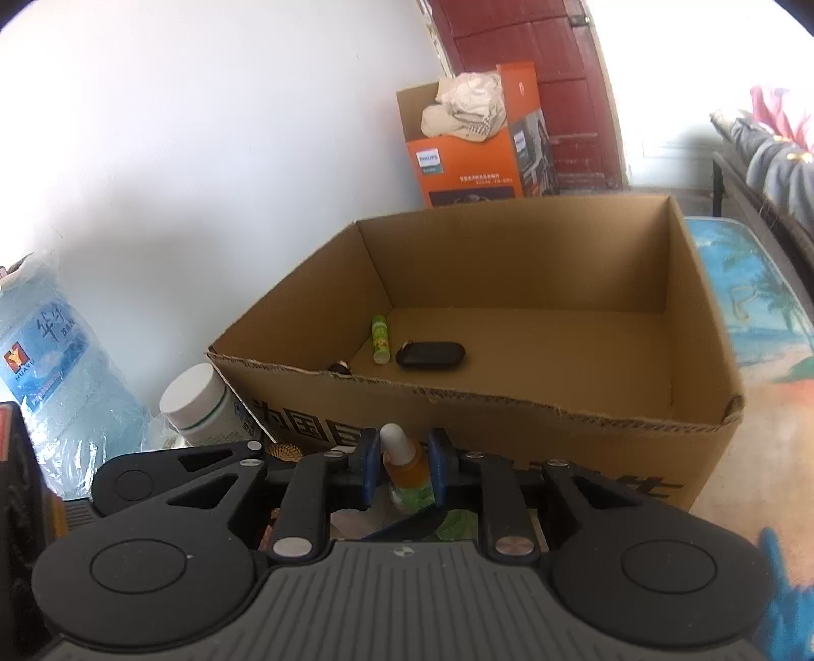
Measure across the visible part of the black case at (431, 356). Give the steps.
Real span ~ 6.3 cm
Edges: (395, 356), (465, 356)
Apparent span = 465 - 395 = 70 px
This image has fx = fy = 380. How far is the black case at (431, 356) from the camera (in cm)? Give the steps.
Distance from the camera = focal length * real span / apparent span = 380 * 6.3 / 70 = 34.2 cm
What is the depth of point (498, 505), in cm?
7.2
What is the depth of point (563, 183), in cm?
173.4
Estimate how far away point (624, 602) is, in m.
0.039
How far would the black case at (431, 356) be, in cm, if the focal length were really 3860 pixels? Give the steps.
Distance from the camera = focal length * real span / apparent span = 3860 * 6.3 / 70 = 347.4 cm
